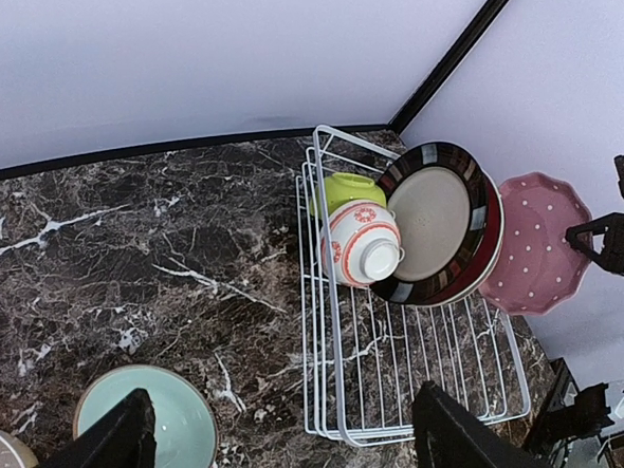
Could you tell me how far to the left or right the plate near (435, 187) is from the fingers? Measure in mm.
205 right
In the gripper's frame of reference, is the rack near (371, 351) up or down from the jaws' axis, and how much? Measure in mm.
261 down
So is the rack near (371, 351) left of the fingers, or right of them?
right
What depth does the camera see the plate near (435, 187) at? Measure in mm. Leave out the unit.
450
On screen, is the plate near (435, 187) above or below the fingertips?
Above.
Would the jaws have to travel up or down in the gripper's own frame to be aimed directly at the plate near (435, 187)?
down
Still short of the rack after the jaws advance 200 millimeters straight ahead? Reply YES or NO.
YES.
